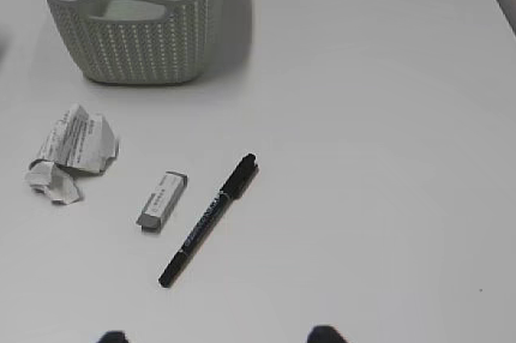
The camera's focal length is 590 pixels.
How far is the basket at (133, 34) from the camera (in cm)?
49.9
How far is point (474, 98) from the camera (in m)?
0.51
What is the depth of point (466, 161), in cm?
46.9
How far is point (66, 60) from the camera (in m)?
0.57
